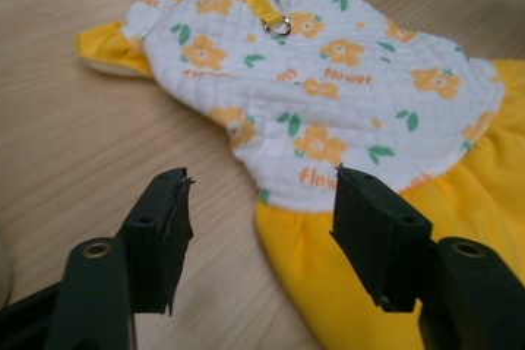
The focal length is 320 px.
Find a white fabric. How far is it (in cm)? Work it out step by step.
Pixel: (402, 122)
Edges: (187, 105), (497, 105)
Size in pixels = 497 − 187 = 310 px
True size ≈ 19.1 cm
Distance = focal length × true size ÷ size in pixels = 320 × 19.1 ÷ 310 = 19.7 cm
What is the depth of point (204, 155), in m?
0.180
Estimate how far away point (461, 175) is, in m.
0.171
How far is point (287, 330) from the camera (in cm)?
13.2
